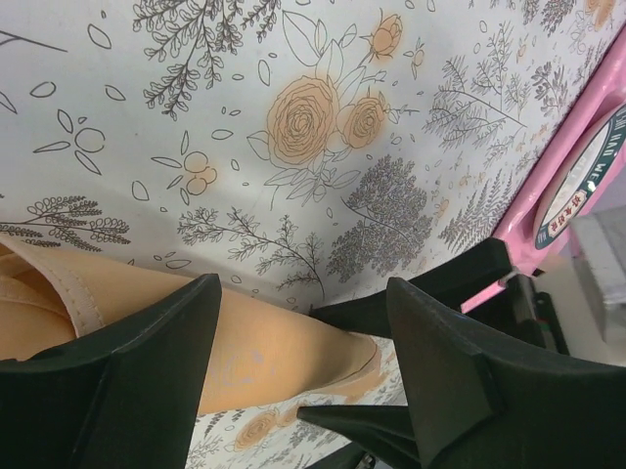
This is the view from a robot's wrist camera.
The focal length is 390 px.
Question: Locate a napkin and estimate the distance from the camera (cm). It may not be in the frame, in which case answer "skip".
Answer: (264, 357), 18 cm

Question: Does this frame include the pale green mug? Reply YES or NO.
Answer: NO

